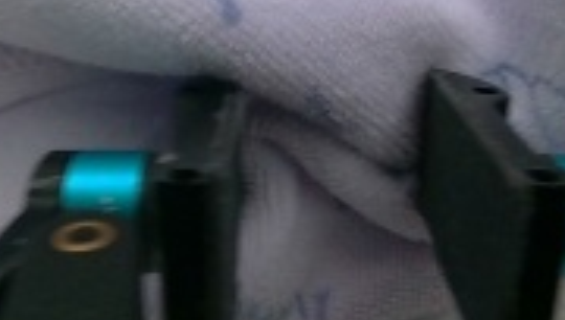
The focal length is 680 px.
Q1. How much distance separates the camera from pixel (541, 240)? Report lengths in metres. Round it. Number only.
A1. 0.07

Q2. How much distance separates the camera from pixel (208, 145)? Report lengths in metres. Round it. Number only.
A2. 0.08

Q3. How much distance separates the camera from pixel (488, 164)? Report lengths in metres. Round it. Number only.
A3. 0.08

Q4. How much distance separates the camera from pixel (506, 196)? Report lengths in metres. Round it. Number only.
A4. 0.07

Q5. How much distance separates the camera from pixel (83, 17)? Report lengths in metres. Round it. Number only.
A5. 0.09

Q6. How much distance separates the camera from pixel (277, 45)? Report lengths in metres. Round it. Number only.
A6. 0.09

